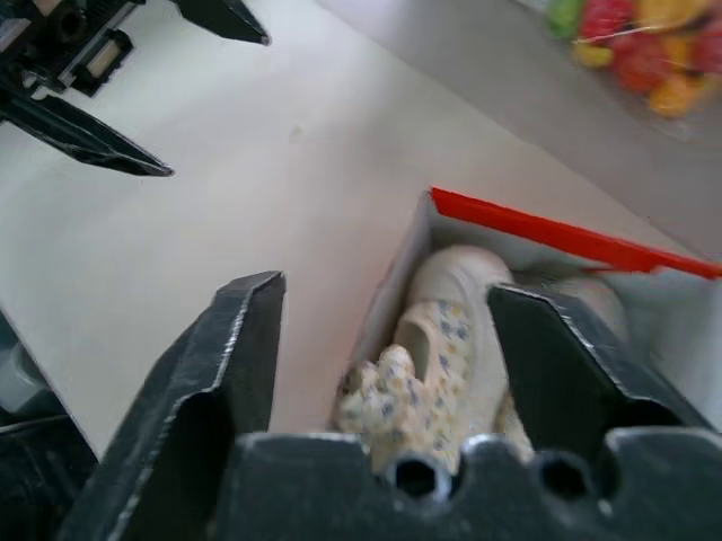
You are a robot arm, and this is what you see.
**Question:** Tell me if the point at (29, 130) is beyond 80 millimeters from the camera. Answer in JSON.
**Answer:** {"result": true}

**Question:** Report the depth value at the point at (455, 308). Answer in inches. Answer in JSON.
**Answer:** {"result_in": 8.9}

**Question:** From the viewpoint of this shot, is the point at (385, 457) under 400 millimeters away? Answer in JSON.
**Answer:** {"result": true}

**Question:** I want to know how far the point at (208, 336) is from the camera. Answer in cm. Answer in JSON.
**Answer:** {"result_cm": 6.8}

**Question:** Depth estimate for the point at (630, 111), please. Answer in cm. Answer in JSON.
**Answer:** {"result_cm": 29.9}

